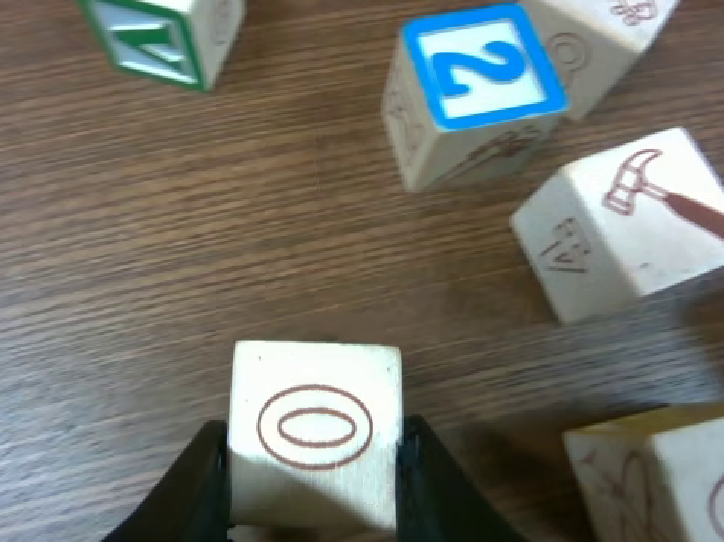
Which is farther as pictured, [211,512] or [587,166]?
[587,166]

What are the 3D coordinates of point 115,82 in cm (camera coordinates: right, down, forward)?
(-7.2, -5.5, 13.7)

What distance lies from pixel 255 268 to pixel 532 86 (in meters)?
0.077

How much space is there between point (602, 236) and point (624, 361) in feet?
0.139

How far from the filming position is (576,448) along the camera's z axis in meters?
0.116

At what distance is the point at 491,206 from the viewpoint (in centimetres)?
13.7

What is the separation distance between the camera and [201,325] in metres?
0.120

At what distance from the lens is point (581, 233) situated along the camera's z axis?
0.108 m

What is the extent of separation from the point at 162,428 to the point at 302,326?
41 mm

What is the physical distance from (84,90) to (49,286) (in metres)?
0.059

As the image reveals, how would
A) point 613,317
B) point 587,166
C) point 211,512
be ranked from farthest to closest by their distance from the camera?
point 613,317 > point 587,166 > point 211,512

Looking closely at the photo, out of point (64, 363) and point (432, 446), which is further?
point (64, 363)

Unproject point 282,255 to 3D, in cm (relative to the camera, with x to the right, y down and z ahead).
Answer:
(-2.1, -0.4, 12.7)

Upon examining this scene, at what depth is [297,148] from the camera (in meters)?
0.137

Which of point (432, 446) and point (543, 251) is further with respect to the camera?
point (543, 251)

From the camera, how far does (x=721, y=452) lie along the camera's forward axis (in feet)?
0.307

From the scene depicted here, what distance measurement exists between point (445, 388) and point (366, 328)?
24 mm

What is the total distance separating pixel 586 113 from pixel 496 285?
6.1cm

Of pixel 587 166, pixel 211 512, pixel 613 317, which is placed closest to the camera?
pixel 211 512

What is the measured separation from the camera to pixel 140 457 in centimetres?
11.0

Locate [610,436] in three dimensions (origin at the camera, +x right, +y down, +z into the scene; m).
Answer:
(0.050, 0.034, 0.105)

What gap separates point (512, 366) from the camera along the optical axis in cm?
12.5

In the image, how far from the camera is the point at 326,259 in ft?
0.421
